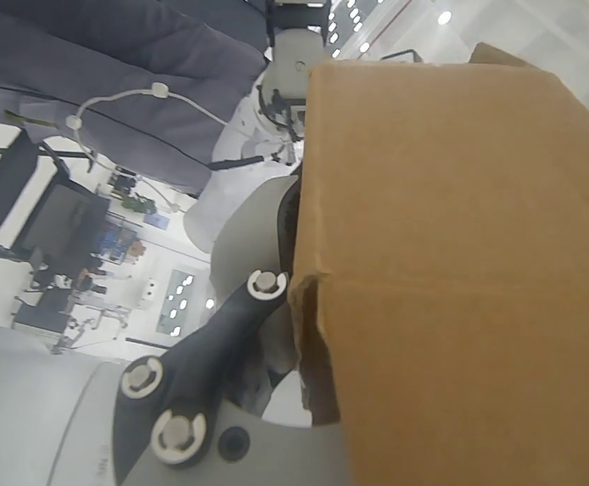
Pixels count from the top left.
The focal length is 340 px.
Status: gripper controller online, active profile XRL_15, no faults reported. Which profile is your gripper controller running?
The gripper controller is running profile XRL_15.

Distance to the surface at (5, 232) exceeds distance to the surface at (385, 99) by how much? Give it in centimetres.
about 150.7 centimeters

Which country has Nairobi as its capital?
Kenya

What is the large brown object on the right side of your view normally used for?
It is normally used for packing, storing or shipping things.

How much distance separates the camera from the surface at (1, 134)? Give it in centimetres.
about 187.0 centimeters

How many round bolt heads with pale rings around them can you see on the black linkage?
I can see three bolt heads with pale rings around them.

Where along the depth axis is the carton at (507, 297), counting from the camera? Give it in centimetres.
about 6.3 centimeters

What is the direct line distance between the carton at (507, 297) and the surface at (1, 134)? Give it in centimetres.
about 257.6 centimeters

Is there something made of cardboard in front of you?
Yes, there is a brown cardboard box in front of me.

